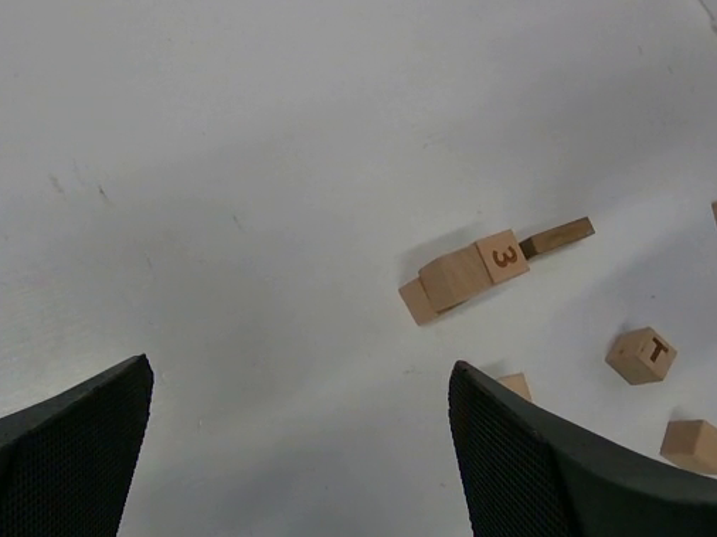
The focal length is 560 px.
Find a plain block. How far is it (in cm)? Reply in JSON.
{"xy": [500, 254], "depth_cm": 35.2}
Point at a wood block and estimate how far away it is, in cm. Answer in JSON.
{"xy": [699, 448], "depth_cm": 39.5}
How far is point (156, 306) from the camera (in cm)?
34.4
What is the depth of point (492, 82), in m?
0.465
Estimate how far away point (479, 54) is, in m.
0.469
